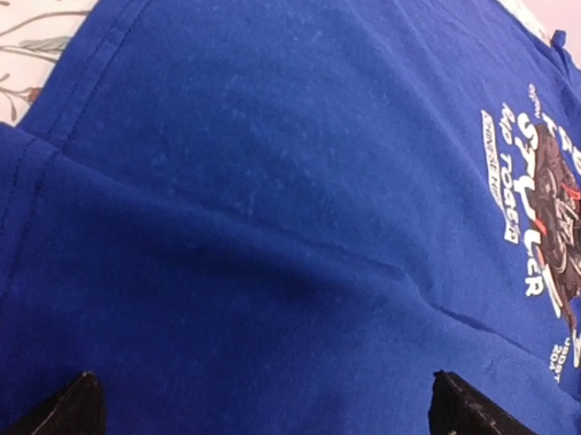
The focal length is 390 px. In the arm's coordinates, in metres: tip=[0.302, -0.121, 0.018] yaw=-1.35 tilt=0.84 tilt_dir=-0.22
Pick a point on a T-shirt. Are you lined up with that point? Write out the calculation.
T-shirt: at (300, 183)
Where the gripper would land if lowered straight down: (238, 387)
Gap right in the image ≈ 0.024 m
Gap up in the image ≈ 0.070 m
Image right, in the arm's axes = (cos(yaw), sin(yaw)) = (cos(-1.35), sin(-1.35)) = (0.219, -0.976)
Image up, in the arm's axes = (-sin(yaw), cos(yaw)) = (0.976, 0.219)
Move = gap right * image right + gap up * image up = 0.024 * (0.219, -0.976) + 0.070 * (0.976, 0.219) = (0.074, -0.008) m
New position = tip + move = (0.302, -0.121) + (0.074, -0.008) = (0.376, -0.129) m
Distance to move = sqrt(0.074^2 + (-0.008)^2) = 0.074 m
Lined up (within 0.02 m)? 0.074 >= 0.02, so no
